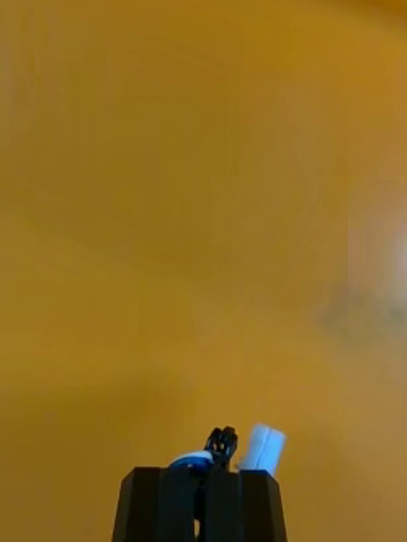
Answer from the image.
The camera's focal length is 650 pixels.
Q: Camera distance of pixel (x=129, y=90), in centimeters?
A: Roughly 13.2 centimeters.
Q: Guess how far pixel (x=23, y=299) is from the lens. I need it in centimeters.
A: Roughly 13.5 centimeters.
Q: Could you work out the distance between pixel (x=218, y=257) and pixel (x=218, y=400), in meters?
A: Roughly 0.030 meters.
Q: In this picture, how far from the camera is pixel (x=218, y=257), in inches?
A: Roughly 5.4 inches.
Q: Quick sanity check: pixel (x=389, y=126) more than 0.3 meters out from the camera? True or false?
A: False.
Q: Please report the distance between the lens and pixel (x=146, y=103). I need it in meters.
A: Roughly 0.133 meters.
